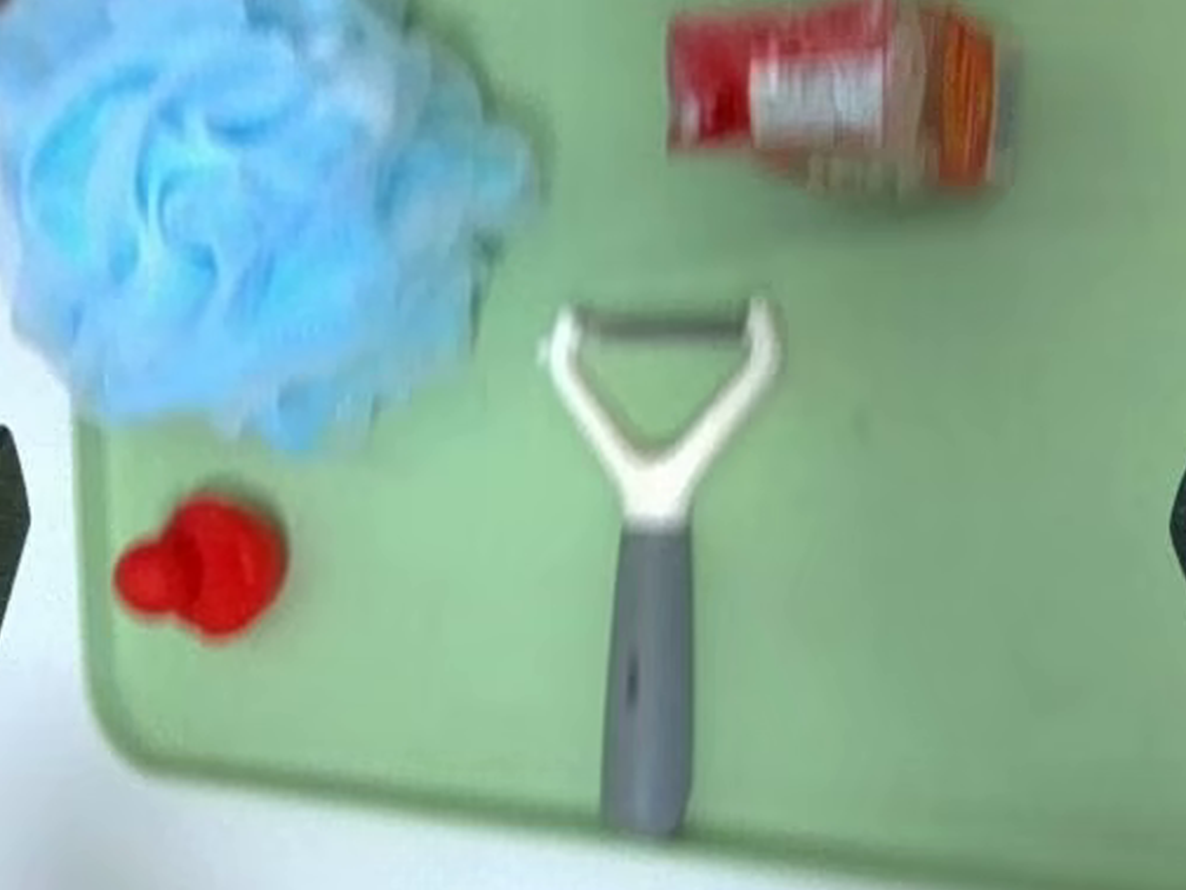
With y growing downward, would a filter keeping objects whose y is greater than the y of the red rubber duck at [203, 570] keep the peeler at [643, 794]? yes
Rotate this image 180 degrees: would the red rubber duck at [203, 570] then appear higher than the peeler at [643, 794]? no
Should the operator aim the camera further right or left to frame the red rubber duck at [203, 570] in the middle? left
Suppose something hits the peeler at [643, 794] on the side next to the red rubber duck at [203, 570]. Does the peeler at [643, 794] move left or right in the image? right
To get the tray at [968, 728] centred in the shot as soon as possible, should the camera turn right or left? right
